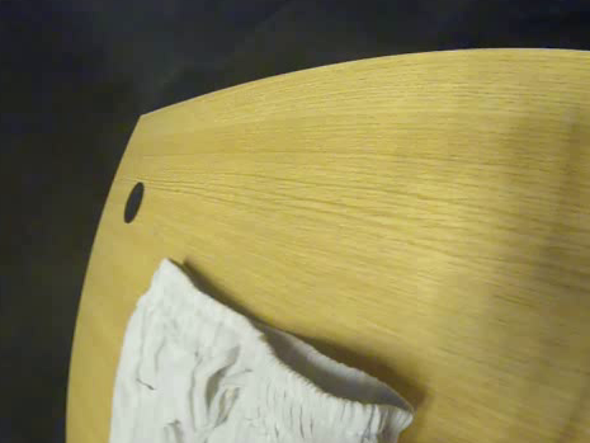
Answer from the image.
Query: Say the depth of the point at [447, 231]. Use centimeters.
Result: Somewhere near 17.2 cm.
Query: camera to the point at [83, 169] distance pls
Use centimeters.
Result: Estimated at 50.1 cm.
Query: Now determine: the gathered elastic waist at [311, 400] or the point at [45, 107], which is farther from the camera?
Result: The point at [45, 107] sits farther back.
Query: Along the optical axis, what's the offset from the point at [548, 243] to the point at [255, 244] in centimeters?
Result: I'd say 12.9 cm.
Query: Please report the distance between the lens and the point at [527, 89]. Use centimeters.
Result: About 16.5 cm from the camera.
